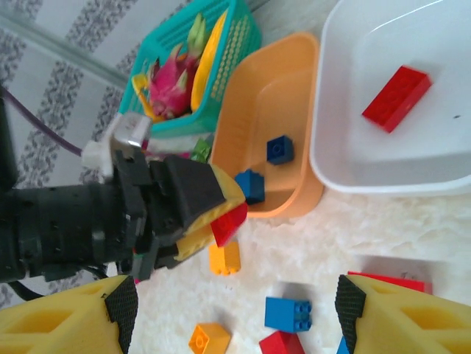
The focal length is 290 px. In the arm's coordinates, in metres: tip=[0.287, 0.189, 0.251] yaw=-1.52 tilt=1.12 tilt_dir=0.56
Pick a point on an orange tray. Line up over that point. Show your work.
Orange tray: pixel (257, 110)
Where the gripper would land: (433, 306)
Offset right in the image ≈ -0.169 m
Offset up in the image ≈ 0.302 m
Image right, in the arm's axes = (cos(yaw), sin(yaw)) = (cos(-1.52), sin(-1.52)) = (0.051, -0.999)
Image up, in the arm's axes = (-sin(yaw), cos(yaw)) = (0.999, 0.051)
Move = offset right × image right + offset up × image up = -0.169 × (0.051, -0.999) + 0.302 × (0.999, 0.051) = (0.293, 0.184) m
Target = tip + move = (0.287, 0.189) + (0.293, 0.184) = (0.580, 0.373) m
Distance to move = √(0.293² + 0.184²) = 0.346 m
Lined up already (within 0.02 m)? 0.346 ≥ 0.02, so no
